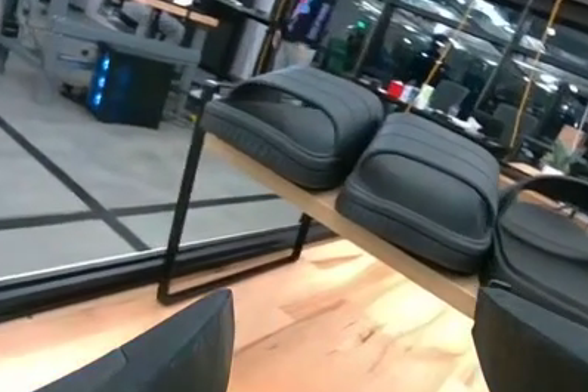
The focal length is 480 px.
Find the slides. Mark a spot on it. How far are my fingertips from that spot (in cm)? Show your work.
Where the fingertips would meet: pixel (357, 310), depth ≈ 11.0 cm
Slides: pixel (429, 184), depth ≈ 27.3 cm
Forward = object depth − fingertip depth = 27.3 − 11.0 = 16.3 cm
Right of the fingertips ≈ 5.6 cm
Down from the fingertips ≈ -4.3 cm
Total distance = √(forward² + right² + down²) = √(16.3² + 5.6² + (-4.3)²) = 17.8 cm
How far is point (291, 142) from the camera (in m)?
0.283
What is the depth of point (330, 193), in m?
0.300
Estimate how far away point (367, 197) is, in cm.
26.7
